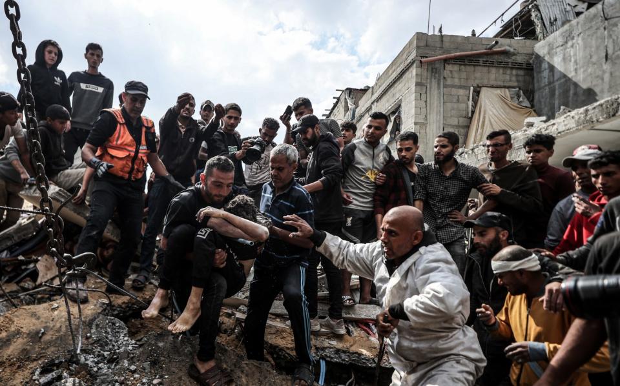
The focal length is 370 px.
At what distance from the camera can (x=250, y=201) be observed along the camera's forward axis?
3.45 m

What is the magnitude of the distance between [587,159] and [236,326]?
12.5 feet

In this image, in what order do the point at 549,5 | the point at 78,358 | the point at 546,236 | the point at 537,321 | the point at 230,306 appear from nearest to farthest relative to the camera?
the point at 537,321
the point at 78,358
the point at 546,236
the point at 230,306
the point at 549,5

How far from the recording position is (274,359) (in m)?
3.88

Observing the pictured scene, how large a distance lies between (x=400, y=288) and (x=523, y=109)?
14.0m

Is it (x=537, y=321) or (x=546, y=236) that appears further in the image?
(x=546, y=236)

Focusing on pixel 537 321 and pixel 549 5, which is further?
pixel 549 5

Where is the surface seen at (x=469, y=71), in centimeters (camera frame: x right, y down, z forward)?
(607, -460, 1412)

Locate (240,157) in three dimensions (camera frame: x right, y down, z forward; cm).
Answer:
(-94, -48, 504)

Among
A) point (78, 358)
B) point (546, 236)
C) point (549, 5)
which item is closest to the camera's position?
point (78, 358)

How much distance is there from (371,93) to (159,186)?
50.4 ft

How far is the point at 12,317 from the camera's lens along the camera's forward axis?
11.3ft

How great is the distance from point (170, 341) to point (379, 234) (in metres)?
2.33

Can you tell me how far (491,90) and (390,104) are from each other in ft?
12.9

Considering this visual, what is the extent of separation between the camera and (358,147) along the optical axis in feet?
15.4

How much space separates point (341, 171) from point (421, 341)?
6.85 feet

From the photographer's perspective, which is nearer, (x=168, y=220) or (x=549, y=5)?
(x=168, y=220)

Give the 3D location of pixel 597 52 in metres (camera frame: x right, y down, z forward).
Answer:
(8.35, -4.08, 10.81)

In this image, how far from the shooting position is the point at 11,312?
3518 millimetres

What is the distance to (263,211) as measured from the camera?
12.3 feet

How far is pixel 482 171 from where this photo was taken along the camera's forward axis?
490cm

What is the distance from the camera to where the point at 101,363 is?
3.22m

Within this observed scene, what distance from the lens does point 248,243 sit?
10.9 ft
